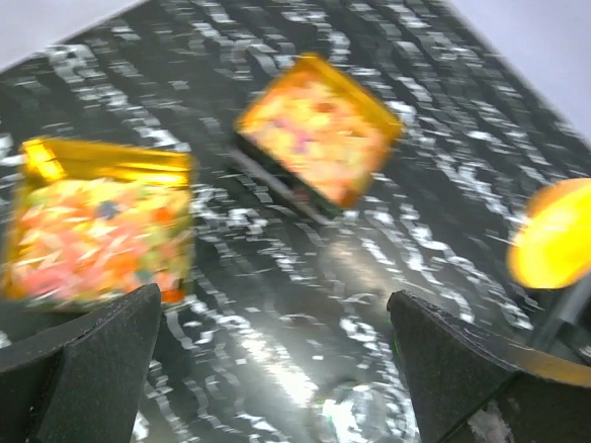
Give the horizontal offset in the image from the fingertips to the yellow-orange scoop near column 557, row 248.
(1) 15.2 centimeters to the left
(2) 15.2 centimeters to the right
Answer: 2
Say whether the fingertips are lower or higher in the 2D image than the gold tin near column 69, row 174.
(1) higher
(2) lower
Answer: 2
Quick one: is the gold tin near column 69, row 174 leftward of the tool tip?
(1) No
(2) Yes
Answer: 2
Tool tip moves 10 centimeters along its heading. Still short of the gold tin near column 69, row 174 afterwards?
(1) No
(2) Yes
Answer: 2
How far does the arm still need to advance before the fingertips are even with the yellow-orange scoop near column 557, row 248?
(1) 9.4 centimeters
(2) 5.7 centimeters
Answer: 2
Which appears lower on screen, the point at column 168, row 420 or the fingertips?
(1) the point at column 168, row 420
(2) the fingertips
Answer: 1
